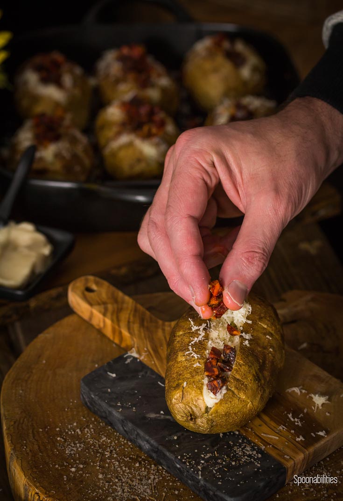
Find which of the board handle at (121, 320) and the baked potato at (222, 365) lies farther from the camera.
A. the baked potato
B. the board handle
B. the board handle
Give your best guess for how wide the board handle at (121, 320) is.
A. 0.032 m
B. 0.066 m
A. 0.032 m
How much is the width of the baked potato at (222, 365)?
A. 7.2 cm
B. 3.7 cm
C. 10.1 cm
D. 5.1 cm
A. 7.2 cm
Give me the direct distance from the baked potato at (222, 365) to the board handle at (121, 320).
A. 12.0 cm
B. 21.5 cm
A. 12.0 cm
